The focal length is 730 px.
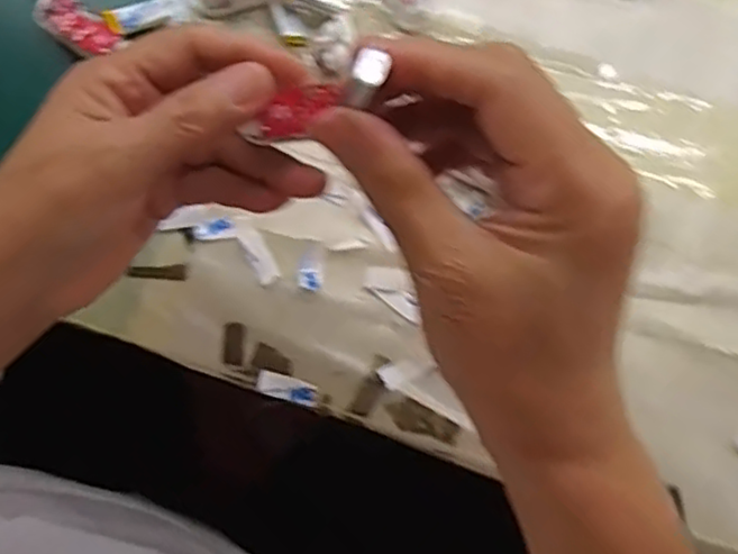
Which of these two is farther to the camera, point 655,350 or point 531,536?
point 655,350

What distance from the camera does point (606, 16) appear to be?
395 millimetres

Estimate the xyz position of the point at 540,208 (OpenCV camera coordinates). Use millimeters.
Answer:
(46, -20, 205)

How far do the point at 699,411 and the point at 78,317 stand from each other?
0.293m

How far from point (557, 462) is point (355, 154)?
108 millimetres

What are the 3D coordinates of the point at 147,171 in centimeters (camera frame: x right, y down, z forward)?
(-7.4, -3.5, 23.4)

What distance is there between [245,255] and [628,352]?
0.186 metres

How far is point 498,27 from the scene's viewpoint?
38.8cm

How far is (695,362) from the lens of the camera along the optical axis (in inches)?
14.51

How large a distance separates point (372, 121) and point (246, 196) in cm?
8.4

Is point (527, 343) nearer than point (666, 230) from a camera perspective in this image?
Yes

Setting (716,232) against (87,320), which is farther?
(716,232)

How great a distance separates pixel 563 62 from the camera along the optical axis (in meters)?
0.383

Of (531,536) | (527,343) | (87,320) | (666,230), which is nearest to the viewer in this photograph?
(527,343)

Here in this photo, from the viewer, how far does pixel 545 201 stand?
0.204m

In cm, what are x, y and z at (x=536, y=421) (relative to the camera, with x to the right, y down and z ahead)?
(4.7, 4.0, 22.4)

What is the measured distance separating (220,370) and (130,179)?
14.0cm

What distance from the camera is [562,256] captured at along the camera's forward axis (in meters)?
0.206

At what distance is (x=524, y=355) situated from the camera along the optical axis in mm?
214

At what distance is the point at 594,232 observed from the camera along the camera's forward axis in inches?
7.94

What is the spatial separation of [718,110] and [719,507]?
0.632 ft

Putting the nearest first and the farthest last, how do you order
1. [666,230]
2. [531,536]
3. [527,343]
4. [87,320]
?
1. [527,343]
2. [531,536]
3. [87,320]
4. [666,230]

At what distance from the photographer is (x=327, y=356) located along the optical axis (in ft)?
1.161
